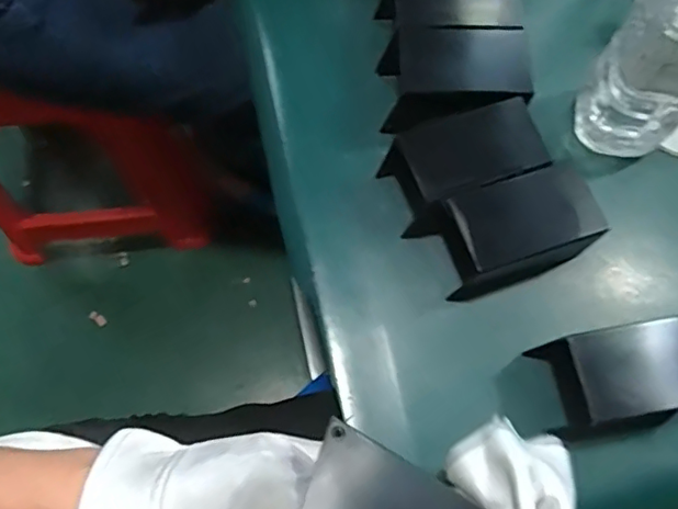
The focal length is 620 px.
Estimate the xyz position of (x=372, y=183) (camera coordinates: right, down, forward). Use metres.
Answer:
(0.025, -0.054, 0.472)

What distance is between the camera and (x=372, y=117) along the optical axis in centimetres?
49.0

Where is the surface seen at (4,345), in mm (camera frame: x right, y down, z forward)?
(-625, 169, 1159)

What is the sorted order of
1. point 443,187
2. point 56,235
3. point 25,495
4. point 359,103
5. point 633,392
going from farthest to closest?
point 56,235
point 359,103
point 443,187
point 633,392
point 25,495

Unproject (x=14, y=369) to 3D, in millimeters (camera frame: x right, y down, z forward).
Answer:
(-601, 213, 1149)

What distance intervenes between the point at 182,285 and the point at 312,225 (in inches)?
31.26

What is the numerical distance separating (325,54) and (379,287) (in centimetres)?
20.5

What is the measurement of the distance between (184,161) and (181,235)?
14.5 cm

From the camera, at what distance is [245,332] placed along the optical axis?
3.867 feet

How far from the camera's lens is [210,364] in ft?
3.833

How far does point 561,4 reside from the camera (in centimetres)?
55.9

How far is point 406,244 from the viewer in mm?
456

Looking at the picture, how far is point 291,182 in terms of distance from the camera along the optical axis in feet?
1.563

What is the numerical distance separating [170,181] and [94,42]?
0.556 metres

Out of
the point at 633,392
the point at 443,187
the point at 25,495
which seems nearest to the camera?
the point at 25,495

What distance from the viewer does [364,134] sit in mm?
487

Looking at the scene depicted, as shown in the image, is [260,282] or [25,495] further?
[260,282]

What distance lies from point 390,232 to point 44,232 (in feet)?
2.748

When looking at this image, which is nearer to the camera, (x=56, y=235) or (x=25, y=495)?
(x=25, y=495)

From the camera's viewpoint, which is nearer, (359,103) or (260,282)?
(359,103)

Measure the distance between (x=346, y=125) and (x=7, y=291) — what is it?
0.952 metres

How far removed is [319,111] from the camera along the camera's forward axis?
1.631ft

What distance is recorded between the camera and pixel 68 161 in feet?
3.990
